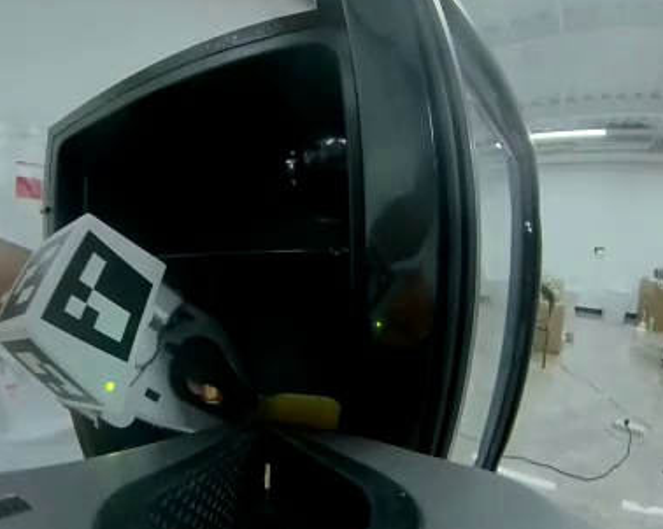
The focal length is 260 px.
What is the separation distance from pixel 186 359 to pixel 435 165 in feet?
0.654

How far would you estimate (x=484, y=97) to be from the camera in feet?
0.668

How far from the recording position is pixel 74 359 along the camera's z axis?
3.12 inches

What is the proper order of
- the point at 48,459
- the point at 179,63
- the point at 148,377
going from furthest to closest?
1. the point at 48,459
2. the point at 179,63
3. the point at 148,377

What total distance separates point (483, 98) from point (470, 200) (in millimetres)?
172

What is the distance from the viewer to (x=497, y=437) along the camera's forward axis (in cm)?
36.8

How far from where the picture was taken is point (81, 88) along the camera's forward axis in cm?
61.0

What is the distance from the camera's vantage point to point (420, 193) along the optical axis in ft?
0.351

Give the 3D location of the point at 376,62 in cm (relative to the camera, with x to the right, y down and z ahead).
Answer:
(2.4, -9.4, 11.2)

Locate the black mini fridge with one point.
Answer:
(227, 191)

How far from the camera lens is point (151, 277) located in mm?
130

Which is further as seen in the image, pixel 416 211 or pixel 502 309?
pixel 502 309

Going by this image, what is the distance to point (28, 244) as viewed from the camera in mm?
408

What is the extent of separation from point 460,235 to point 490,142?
20.8 cm

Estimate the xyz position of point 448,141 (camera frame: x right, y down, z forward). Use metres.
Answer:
(0.047, -0.048, 0.100)

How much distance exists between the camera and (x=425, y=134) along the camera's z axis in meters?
0.104

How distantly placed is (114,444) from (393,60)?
0.432m

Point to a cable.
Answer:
(588, 479)

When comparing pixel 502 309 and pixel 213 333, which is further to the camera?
pixel 502 309
